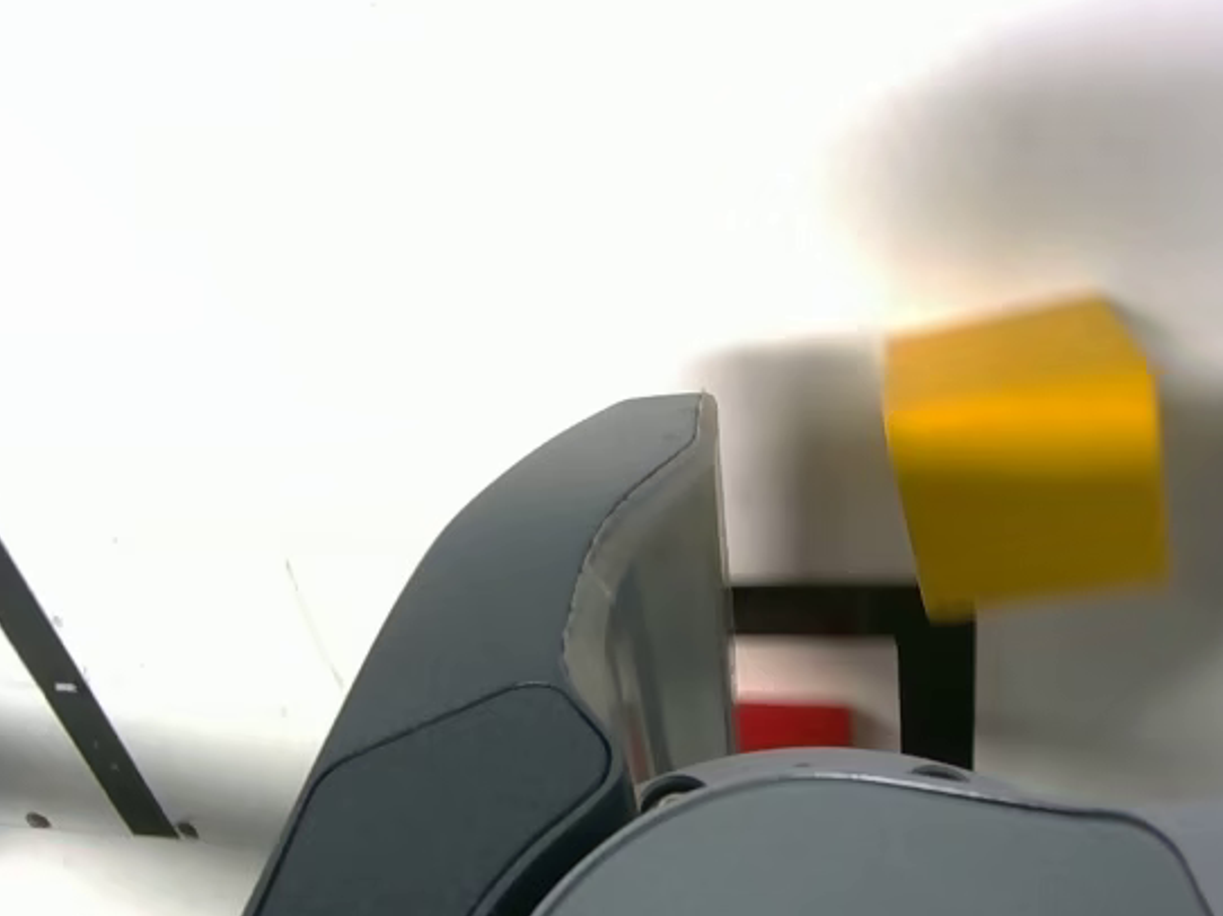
Does the yellow cube located at x=1025, y=452 measure less than 30 mm from side to side? -> no
Given the red cube located at x=793, y=723 and the yellow cube located at x=1025, y=452, return the one farther from the camera. Answer in a sentence. -> When the red cube located at x=793, y=723 and the yellow cube located at x=1025, y=452 are compared by camera distance, the farther is the red cube.
